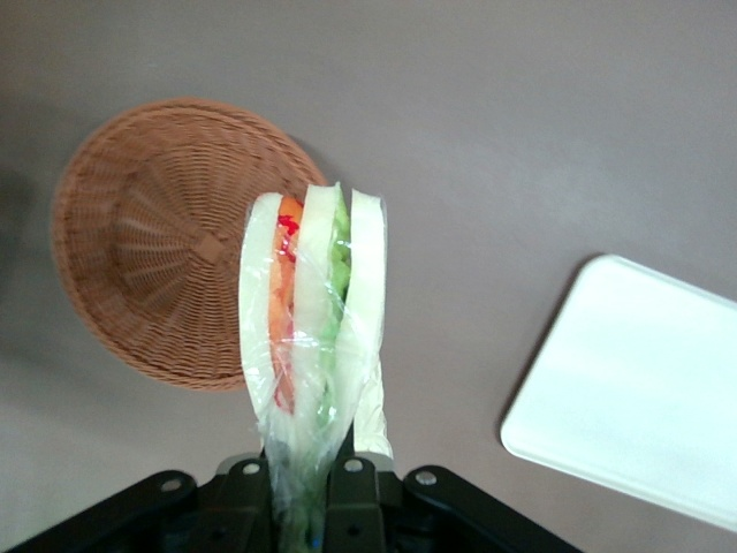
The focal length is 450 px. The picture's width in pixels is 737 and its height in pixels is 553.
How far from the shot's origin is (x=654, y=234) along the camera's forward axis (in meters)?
0.485

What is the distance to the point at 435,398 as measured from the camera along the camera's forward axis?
537 mm

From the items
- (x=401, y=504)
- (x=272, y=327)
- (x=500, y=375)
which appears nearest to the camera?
(x=401, y=504)

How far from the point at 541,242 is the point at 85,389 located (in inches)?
22.29

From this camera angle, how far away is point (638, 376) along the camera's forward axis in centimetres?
52.6

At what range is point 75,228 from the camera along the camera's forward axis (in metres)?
0.447

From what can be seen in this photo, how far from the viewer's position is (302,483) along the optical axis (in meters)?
0.120

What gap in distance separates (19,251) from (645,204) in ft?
2.276

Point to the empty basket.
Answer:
(151, 255)

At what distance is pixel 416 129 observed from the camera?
0.462 meters

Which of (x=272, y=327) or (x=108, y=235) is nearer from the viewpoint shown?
(x=272, y=327)

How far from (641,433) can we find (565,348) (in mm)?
156

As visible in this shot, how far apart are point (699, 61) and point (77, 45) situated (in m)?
0.622

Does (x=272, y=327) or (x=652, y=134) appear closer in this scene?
(x=272, y=327)

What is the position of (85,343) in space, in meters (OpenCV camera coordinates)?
(-0.339, 0.073, 0.526)

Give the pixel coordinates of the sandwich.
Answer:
(310, 312)

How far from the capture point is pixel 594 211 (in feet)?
1.575

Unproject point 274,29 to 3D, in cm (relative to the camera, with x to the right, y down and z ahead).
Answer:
(-9.6, -25.1, 43.9)

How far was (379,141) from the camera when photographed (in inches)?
18.29
